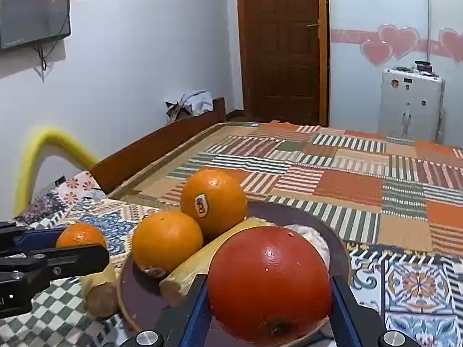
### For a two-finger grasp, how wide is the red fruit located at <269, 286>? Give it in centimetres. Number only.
4.6

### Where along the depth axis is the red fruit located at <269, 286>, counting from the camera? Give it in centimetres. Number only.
9.8

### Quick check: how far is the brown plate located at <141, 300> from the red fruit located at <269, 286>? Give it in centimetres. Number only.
15.9

